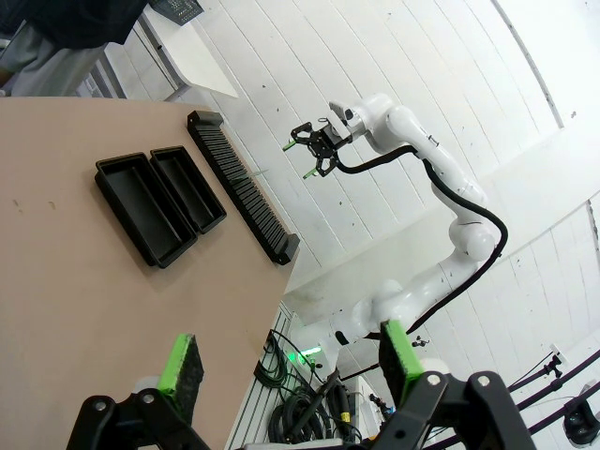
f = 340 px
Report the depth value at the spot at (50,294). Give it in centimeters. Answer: 29.6 centimeters
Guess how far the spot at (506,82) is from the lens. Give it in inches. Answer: 64.6 inches
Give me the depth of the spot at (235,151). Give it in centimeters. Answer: 104.9 centimeters
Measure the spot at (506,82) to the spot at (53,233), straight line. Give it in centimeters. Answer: 221.5 centimeters
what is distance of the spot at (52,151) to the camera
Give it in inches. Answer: 15.0 inches
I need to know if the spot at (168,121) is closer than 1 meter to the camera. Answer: Yes
